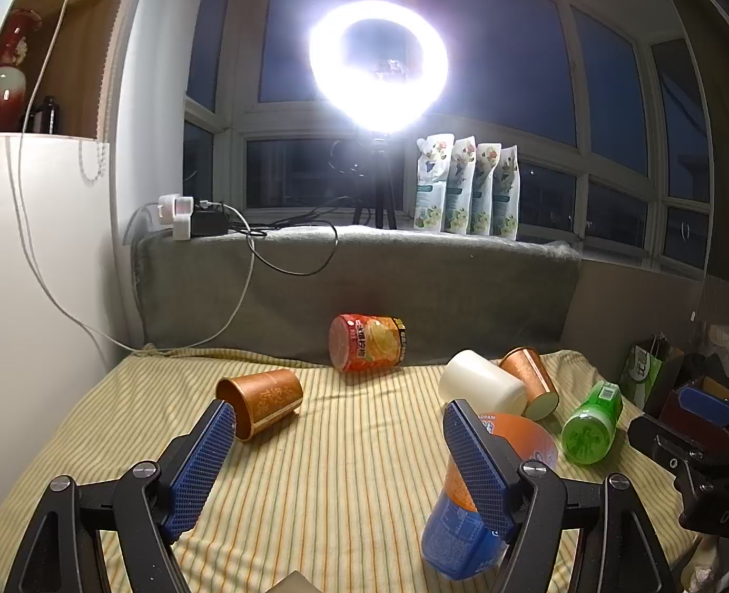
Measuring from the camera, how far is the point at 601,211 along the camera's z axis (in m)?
1.324

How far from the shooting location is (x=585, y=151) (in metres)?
1.216

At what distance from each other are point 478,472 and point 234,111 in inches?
53.42

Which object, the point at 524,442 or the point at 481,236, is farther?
the point at 481,236

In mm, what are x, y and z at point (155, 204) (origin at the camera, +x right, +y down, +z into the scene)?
(-455, -213, 587)

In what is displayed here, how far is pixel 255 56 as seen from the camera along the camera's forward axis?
997 millimetres

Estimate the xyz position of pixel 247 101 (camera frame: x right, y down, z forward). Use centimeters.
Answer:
(-44.3, -77.8, 105.2)

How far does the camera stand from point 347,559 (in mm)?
188

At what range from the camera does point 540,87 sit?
1.158 meters

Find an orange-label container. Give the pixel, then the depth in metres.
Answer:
(367, 343), 0.446 metres

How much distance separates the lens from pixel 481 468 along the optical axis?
80mm

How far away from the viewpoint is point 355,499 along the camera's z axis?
0.250 m

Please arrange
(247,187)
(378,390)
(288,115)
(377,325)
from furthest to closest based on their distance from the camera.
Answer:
(247,187) → (288,115) → (377,325) → (378,390)

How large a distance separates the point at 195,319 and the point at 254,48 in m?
1.173

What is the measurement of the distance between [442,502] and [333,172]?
1.248m

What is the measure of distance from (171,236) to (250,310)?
19.1 cm

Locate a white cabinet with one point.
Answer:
(3,283)

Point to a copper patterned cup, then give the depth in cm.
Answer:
[262, 399], 31.0 cm

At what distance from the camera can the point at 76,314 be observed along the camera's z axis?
0.362 meters

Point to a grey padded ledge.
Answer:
(399, 283)

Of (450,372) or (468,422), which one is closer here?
(468,422)

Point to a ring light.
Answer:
[377,67]

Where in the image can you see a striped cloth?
(335, 473)
